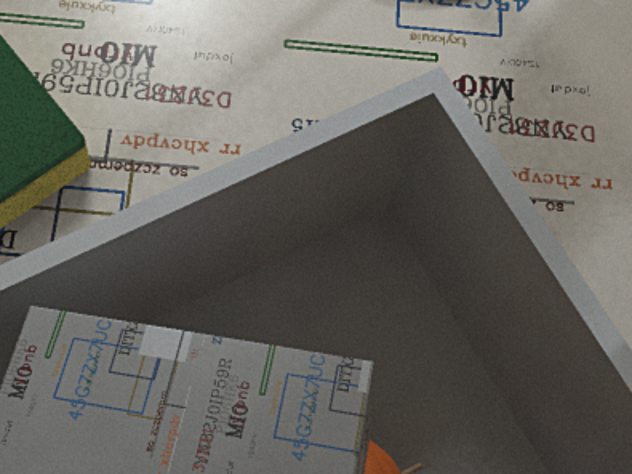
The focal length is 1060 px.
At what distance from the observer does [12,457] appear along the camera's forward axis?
13.11 inches

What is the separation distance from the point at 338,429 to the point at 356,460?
0.011 m

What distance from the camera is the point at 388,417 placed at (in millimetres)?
487

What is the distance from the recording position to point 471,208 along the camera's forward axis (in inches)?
17.04

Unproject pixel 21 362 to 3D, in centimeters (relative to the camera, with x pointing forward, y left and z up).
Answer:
(35.0, 9.8, -4.2)

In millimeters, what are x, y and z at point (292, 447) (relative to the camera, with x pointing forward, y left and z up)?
(333, 8, -65)

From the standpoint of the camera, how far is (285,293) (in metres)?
0.503

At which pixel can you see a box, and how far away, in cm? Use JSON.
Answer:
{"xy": [172, 455], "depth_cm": 33.3}

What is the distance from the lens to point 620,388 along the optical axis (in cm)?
38.6

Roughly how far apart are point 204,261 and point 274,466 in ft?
0.469

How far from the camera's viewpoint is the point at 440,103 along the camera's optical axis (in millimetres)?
414

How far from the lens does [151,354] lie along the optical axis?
1.151 feet

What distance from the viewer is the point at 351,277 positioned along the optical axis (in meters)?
0.509
